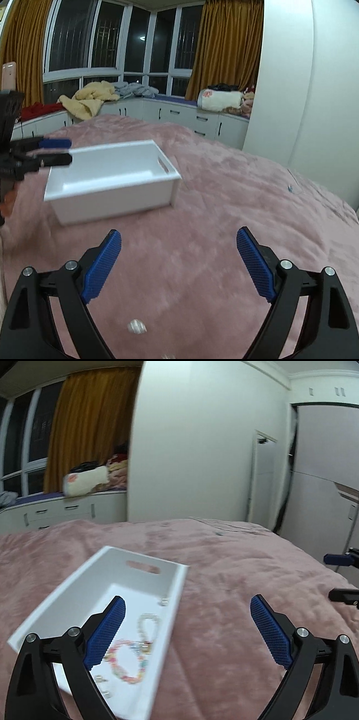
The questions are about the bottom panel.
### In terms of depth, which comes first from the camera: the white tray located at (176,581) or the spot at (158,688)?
spot at (158,688)

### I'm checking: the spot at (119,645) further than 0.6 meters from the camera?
No.

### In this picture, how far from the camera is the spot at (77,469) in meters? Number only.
1.298

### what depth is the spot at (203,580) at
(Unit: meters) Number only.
0.454

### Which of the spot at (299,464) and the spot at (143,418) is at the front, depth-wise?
spot at (143,418)

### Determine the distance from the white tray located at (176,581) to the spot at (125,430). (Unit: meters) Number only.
2.053

